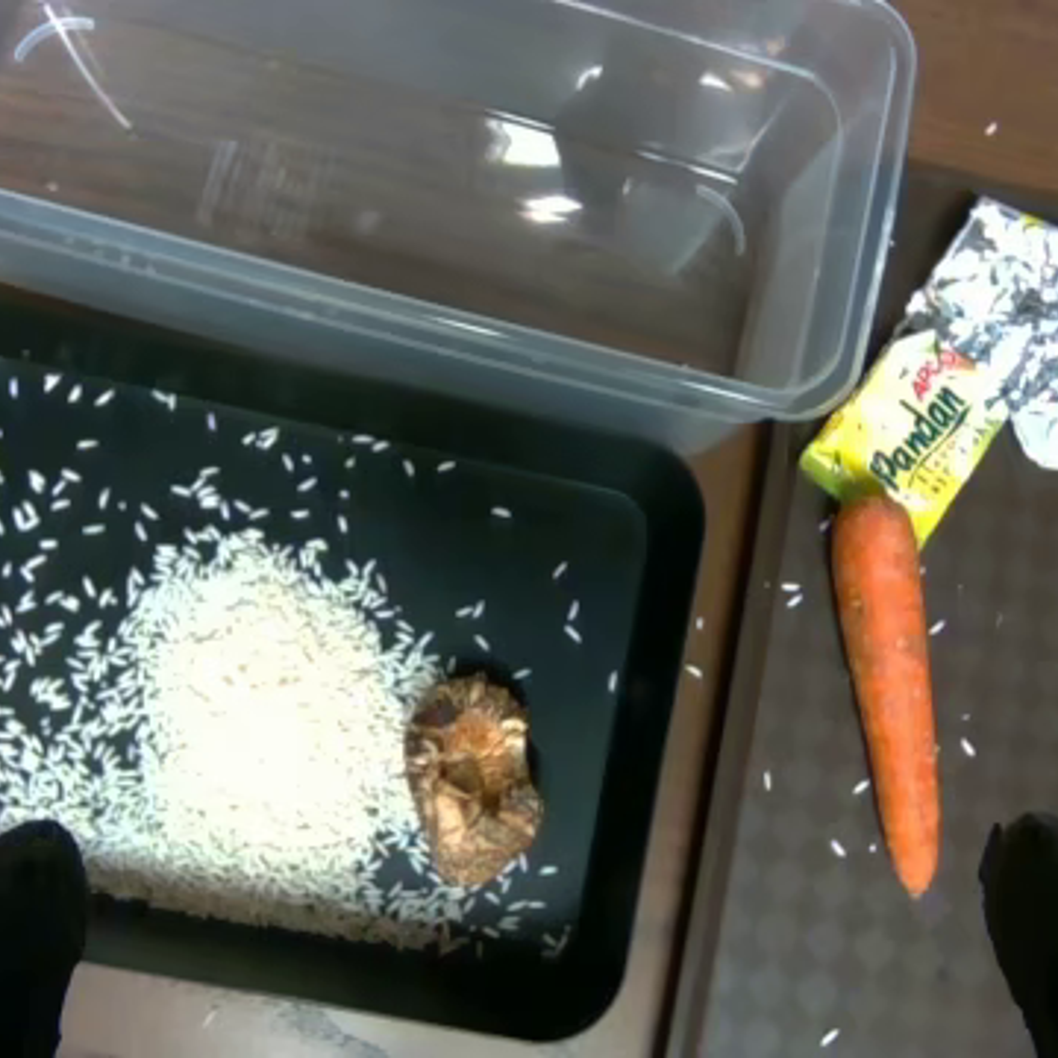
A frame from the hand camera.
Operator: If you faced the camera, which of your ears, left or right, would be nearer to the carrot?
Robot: left
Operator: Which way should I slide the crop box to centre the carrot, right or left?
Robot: right
